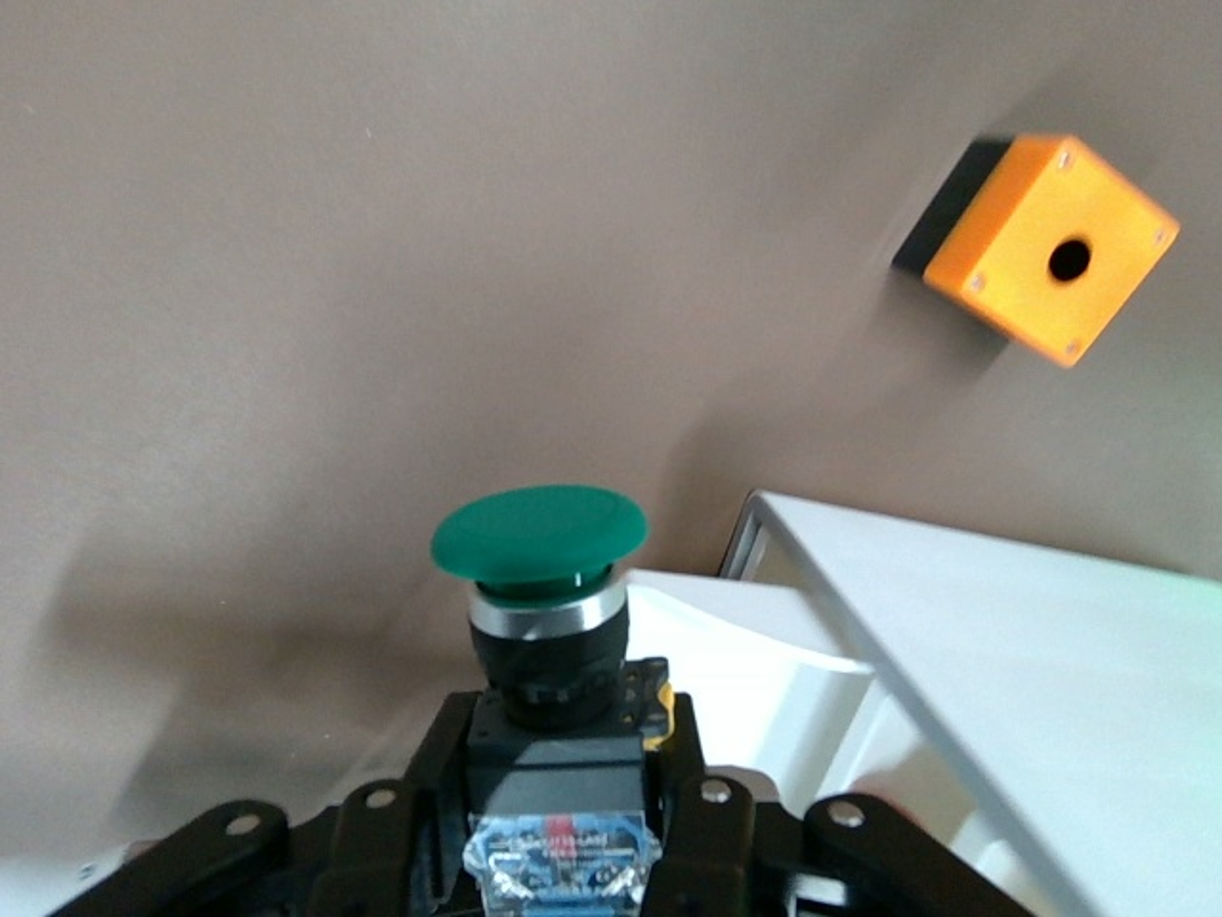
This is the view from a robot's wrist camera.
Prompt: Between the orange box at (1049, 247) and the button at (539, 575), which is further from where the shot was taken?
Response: the orange box

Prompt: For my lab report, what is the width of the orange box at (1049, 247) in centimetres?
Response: 10.1 centimetres or so.

